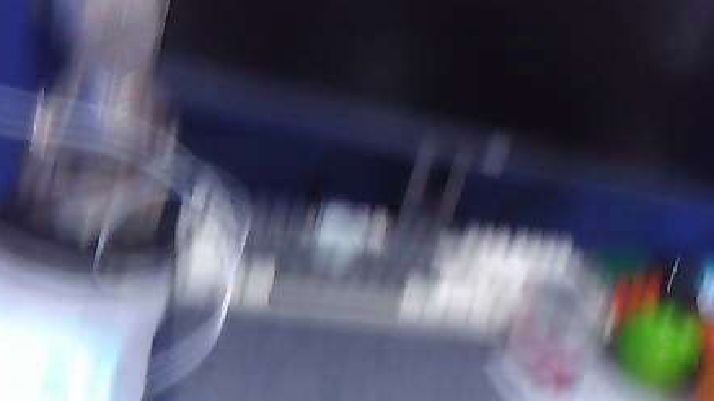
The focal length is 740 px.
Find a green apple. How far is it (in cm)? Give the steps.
Pixel: (659, 338)
Edge pixels: (641, 382), (679, 307)
Size in pixels = √((679 − 641)² + (382 − 307)²) = 84 px
Physical size ≈ 8.4 cm
Depth = focal length × physical size / size in pixels = 740 × 8.4 / 84 = 74.0 cm
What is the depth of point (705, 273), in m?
0.892
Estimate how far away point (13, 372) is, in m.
0.408
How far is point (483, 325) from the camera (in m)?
0.704
